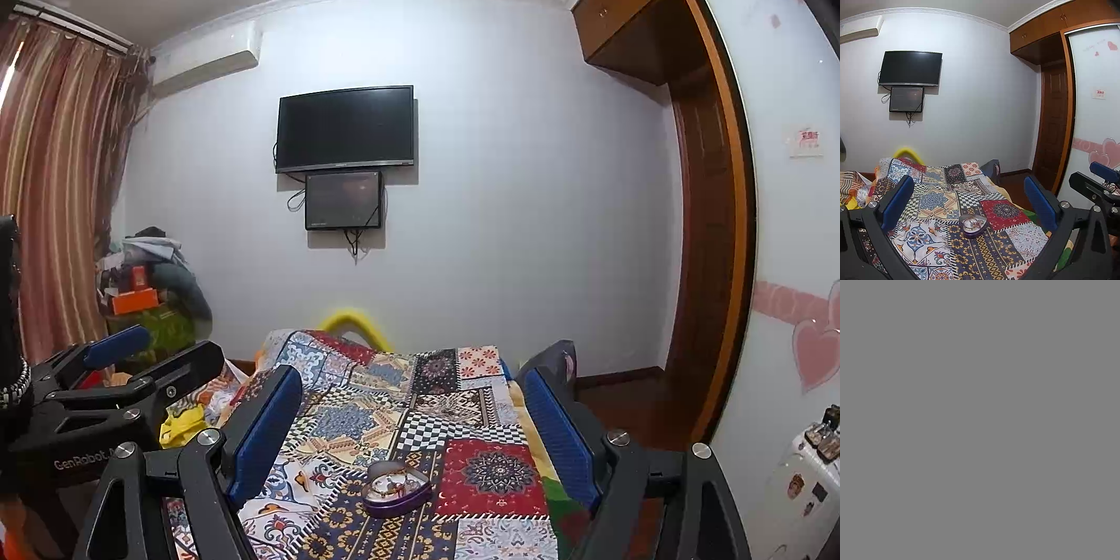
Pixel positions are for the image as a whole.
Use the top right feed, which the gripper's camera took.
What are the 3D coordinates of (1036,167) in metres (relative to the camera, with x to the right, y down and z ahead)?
(1.029, 0.491, 2.223)

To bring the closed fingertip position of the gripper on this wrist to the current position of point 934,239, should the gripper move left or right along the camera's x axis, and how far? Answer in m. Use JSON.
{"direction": "left", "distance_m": 0.123}

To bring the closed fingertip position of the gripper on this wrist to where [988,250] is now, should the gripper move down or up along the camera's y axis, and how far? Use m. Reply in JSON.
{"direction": "down", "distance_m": 0.289}

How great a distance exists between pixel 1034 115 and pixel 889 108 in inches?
87.32

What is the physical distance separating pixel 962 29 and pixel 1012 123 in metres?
1.618

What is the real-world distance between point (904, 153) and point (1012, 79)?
1847 millimetres

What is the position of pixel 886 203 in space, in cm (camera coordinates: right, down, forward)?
(-5.9, 4.2, 6.2)

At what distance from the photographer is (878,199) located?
46.4 cm

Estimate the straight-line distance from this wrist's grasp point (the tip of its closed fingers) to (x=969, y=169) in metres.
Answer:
0.870

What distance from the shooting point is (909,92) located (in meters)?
1.246

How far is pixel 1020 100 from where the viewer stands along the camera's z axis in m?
1.998

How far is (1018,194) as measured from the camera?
1685 mm

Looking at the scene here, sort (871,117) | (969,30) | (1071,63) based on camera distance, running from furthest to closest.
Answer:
(969,30) > (871,117) > (1071,63)

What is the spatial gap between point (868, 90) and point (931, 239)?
1.646m

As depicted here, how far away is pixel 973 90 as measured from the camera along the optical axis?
64.48 inches

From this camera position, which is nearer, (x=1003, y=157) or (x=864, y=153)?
(x=864, y=153)

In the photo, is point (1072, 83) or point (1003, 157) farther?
point (1003, 157)

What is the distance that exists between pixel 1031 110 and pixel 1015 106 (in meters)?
0.371

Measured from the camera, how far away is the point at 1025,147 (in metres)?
2.248

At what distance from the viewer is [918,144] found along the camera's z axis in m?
1.472

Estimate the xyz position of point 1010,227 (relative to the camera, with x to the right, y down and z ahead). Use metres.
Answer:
(0.112, 0.303, 0.379)

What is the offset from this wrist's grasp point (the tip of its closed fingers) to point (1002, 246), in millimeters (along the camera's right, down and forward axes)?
(85, 288, 168)

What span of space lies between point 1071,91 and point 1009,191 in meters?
1.474

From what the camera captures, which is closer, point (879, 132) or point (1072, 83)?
point (1072, 83)

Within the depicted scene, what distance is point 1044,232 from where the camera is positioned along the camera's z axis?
33.7 cm

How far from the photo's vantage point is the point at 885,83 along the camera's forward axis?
109.6 cm

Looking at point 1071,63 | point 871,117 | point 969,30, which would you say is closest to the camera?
point 1071,63
